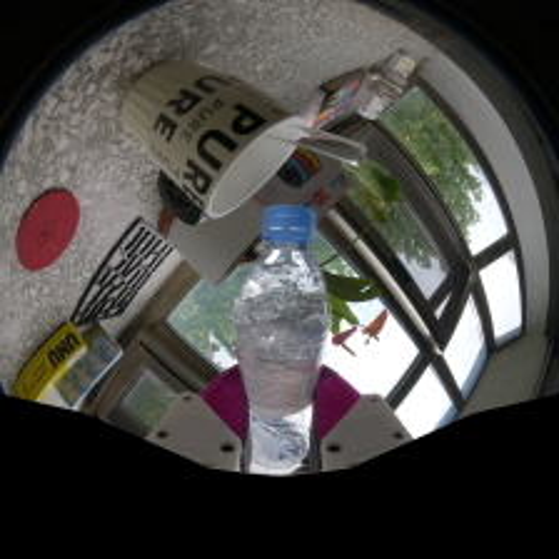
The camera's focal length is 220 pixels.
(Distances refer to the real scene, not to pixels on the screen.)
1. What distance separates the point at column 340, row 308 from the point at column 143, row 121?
502 mm
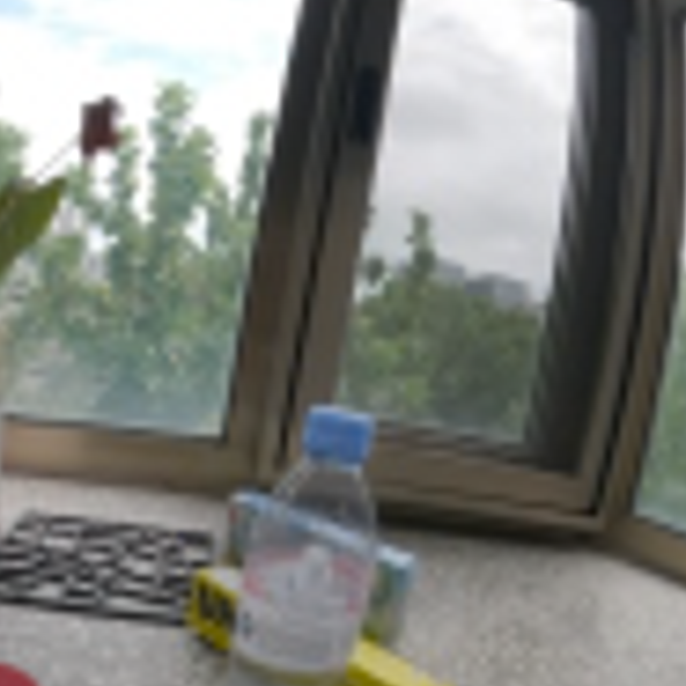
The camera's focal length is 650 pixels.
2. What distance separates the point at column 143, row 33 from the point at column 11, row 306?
474 mm
